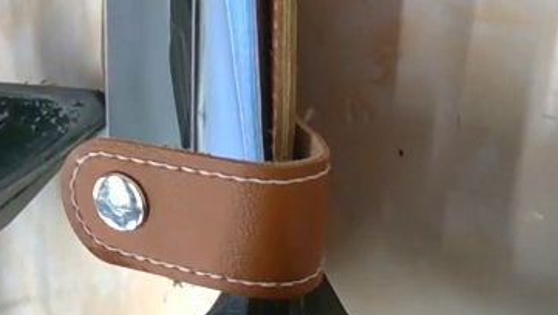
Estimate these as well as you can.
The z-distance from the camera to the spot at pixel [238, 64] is 11.9 centimeters.
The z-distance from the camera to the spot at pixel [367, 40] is 15.1 centimeters.
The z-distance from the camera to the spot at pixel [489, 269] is 13.1 centimeters.
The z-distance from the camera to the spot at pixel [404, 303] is 15.0 centimeters.
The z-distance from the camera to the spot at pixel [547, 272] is 12.1 centimeters.
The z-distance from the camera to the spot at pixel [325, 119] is 16.4 centimeters.
